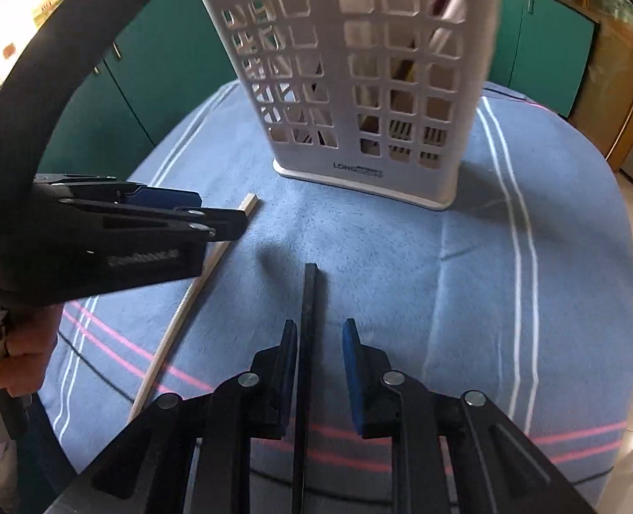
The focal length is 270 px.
**Order pixel (395, 346) and the pale chopstick at pixel (185, 313) by distance to the camera: which is closest?**
Pixel (395, 346) sits closer.

**What's the camera's distance to the black chopstick at pixel (309, 309) in centimetres?**
The depth is 14.3 cm.

**Need depth of pixel (418, 209) from the camera. In centimetres, please.**
Its depth is about 16.4 cm.

**Which of the two, pixel (323, 175) or pixel (186, 333), is further from the camera?**
Pixel (323, 175), I'd say.

**What's the length of the vector from the black chopstick at pixel (309, 309) to the pale chopstick at pixel (185, 313) in centimetres?**
It's about 7.9 cm.

**Say the depth of pixel (299, 181). In centimetres, please.**
I'd estimate 19.2 cm.

